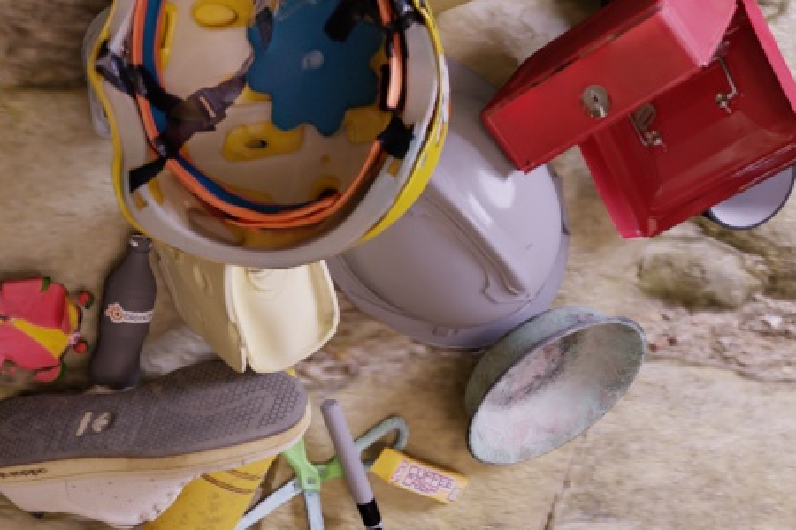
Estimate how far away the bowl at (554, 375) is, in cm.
122.0
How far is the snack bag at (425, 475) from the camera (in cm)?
124.8
